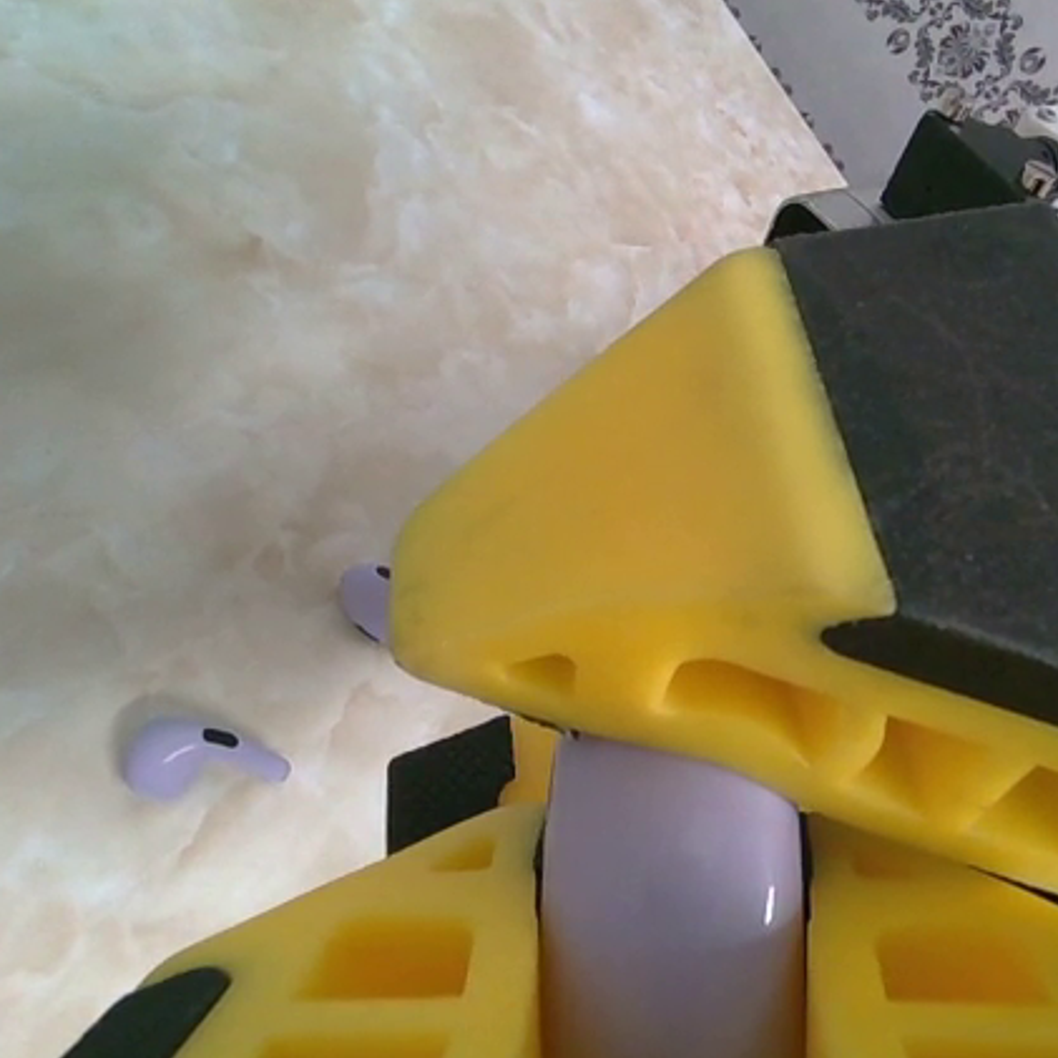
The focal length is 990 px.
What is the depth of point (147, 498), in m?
0.22
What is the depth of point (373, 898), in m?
0.07
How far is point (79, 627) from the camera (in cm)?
20.2
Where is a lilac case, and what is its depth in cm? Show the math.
Position in the image: (662, 888)
Edge pixels: (541, 919), (802, 919)
Size in the image = 802 − 541 = 261 px
Physical size ≈ 1.9 cm
Depth = focal length × physical size ÷ size in the image = 990 × 1.9 ÷ 261 = 7.2 cm
